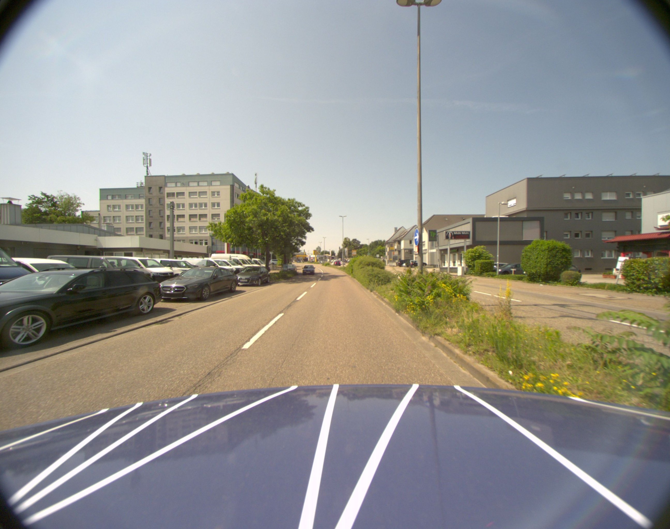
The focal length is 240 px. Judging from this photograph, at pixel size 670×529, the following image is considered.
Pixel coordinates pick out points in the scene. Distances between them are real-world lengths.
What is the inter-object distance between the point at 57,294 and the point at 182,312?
3.10 meters

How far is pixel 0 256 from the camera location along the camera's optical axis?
861 cm

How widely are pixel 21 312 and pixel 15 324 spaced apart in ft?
0.79

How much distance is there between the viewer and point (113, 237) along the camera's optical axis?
24.5m

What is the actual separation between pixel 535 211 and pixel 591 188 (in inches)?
343

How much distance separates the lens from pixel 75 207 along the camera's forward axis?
165ft

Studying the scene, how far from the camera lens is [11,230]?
1850 cm

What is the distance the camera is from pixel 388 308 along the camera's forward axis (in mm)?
8241

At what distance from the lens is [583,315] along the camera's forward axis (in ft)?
24.6

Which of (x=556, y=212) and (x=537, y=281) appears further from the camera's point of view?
(x=556, y=212)

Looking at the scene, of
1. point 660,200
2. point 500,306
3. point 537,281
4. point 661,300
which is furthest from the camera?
point 660,200

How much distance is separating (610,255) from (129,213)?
9849 centimetres

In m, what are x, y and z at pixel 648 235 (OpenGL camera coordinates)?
(30.27, 3.05, -22.85)

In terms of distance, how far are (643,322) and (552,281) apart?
33.8 feet

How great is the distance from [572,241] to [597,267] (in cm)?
530

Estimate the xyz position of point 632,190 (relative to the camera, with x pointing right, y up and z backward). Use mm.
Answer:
(43317, 11232, -34405)

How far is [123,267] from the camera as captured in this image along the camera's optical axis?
1277cm

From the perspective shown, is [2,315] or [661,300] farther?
[661,300]

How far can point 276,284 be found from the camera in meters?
20.1

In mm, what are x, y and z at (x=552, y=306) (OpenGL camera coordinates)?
(8265, -1503, -9019)

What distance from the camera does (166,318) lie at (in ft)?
25.3

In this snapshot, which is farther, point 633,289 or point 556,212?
point 556,212

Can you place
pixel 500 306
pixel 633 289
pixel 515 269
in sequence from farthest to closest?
pixel 515 269 > pixel 633 289 > pixel 500 306
